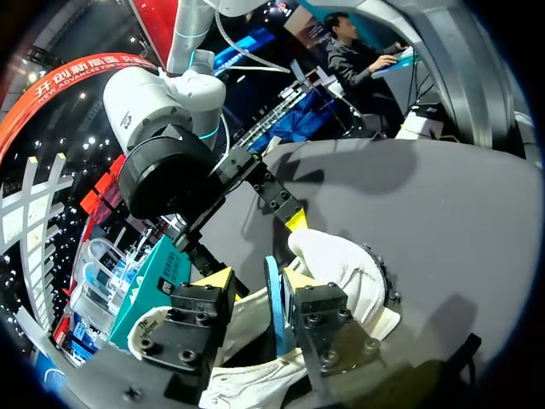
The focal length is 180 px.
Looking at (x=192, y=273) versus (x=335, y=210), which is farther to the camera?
(x=192, y=273)

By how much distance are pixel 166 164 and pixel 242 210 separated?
491 mm

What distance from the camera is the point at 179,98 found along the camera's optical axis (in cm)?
21.4

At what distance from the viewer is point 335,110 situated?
2.18 meters

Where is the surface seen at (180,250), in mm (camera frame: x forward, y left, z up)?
(180, 95, -52)

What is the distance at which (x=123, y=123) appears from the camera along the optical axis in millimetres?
144

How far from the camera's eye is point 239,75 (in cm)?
210.6

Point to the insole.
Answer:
(274, 308)

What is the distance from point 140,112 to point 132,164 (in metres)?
0.09

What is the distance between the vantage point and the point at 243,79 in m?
2.13

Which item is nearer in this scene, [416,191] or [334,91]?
[416,191]

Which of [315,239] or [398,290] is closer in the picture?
[315,239]

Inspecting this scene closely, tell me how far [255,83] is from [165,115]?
2.58 metres

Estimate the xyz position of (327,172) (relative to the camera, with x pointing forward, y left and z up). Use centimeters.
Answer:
(37.4, -13.3, 6.9)

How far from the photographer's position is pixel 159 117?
15.1cm

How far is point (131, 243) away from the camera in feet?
15.42

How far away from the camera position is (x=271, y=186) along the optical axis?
15.5 centimetres

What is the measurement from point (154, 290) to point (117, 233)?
20.674 feet

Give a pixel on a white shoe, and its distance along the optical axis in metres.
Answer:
(341, 265), 0.092 metres
